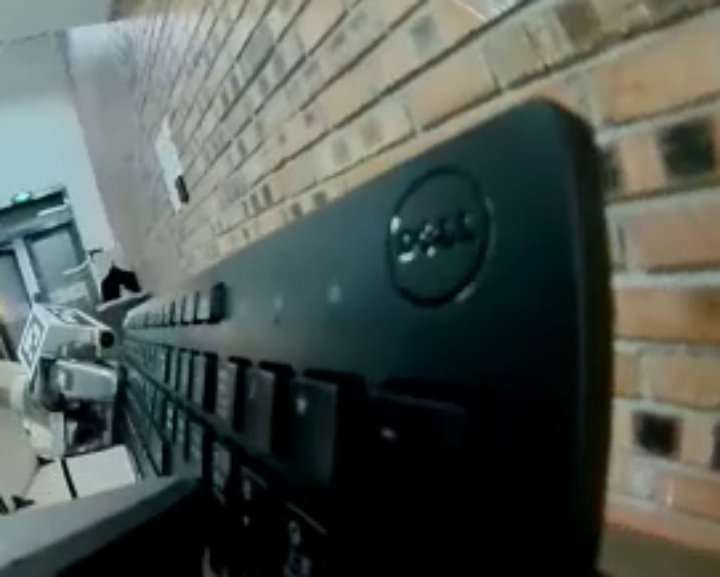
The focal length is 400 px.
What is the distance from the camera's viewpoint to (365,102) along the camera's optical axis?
50.9 cm

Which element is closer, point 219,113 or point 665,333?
point 665,333

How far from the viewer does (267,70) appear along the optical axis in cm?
66.1

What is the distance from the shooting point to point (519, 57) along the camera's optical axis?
0.33m

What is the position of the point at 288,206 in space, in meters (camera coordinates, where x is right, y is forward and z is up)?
(-0.140, 0.773, 0.164)

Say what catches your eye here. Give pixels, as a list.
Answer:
- keyboard [413, 397]

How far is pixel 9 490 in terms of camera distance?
1.86 meters

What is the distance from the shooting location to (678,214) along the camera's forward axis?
0.28 metres

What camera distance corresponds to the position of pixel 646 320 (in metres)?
0.32

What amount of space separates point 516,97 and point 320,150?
0.35 m

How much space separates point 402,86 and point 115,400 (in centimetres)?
46.9

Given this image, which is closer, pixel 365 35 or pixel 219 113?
pixel 365 35

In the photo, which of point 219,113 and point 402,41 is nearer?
point 402,41

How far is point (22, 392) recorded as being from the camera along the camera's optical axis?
1.120 ft

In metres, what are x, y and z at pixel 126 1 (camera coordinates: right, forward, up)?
(-0.913, 1.237, 1.171)

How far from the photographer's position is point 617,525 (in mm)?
392

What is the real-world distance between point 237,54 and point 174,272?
61.17 inches

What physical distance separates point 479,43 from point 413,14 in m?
0.10
